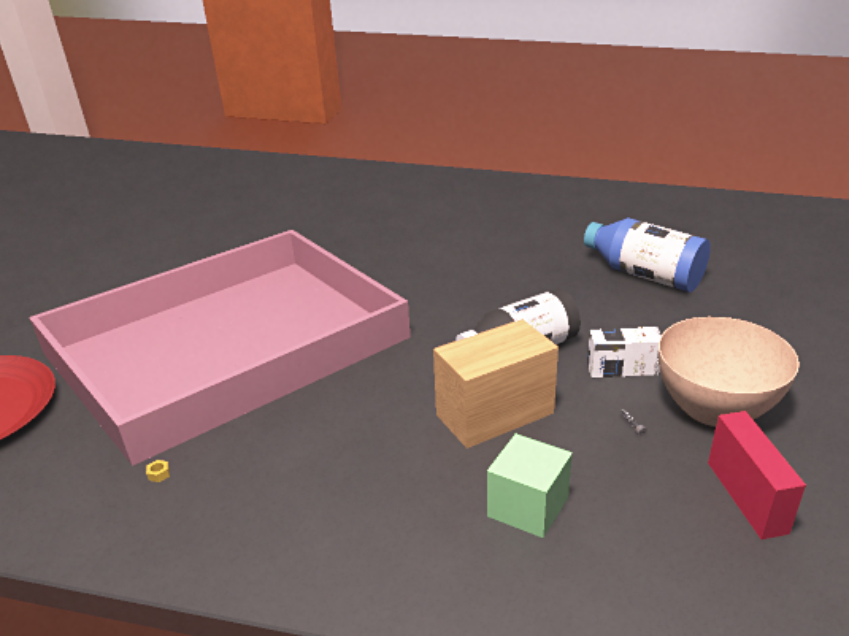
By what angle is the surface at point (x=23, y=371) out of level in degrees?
25°
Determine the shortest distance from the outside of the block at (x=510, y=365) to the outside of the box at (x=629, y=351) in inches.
2.4 in
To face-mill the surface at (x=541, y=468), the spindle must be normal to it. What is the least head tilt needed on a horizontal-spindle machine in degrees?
90°
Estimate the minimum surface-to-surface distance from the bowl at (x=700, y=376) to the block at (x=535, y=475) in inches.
5.0 in
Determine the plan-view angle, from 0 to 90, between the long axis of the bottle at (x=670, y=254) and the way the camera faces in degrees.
49°
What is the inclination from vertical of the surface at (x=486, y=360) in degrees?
90°
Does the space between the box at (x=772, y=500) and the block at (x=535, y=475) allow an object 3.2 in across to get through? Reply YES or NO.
YES
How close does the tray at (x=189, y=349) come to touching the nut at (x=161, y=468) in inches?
0.7 in
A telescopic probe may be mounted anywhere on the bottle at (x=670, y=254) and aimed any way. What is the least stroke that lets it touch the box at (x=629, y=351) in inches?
5.0 in
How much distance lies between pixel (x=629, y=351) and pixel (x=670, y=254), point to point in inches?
6.9 in
